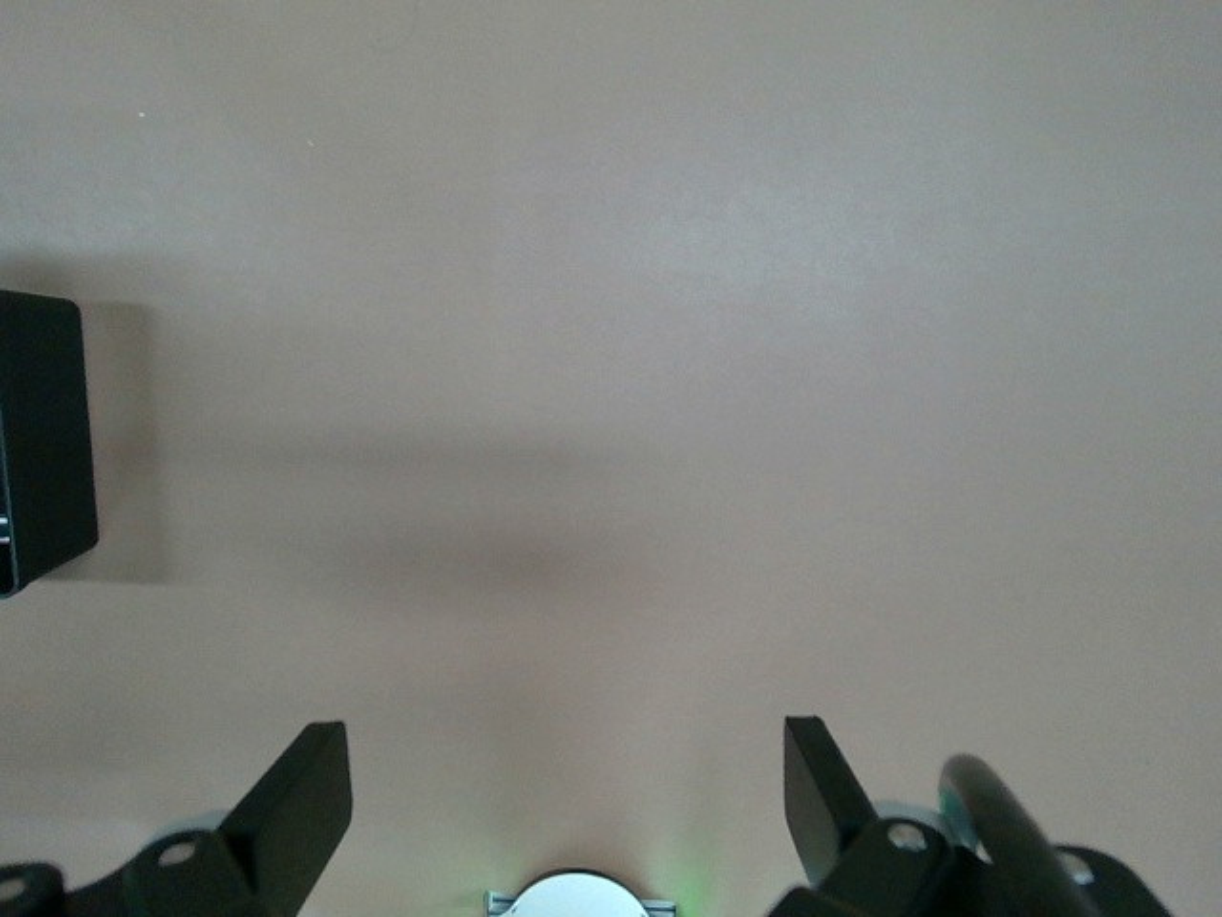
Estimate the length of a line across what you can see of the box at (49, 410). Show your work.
Real span: about 22.7 cm
Edges: (49, 297), (49, 572)
Span in pixels = 572 - 297 = 275 px
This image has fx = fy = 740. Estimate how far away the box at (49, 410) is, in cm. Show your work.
Distance from the camera = focal length * real span / span in pixels = 740 * 22.7 / 275 = 61.1 cm
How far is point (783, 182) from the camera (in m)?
0.599
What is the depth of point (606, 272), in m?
0.618
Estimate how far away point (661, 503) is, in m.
0.654
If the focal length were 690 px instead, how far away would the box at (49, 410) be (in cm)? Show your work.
Distance from the camera = focal length * real span / span in pixels = 690 * 22.7 / 275 = 57.0 cm
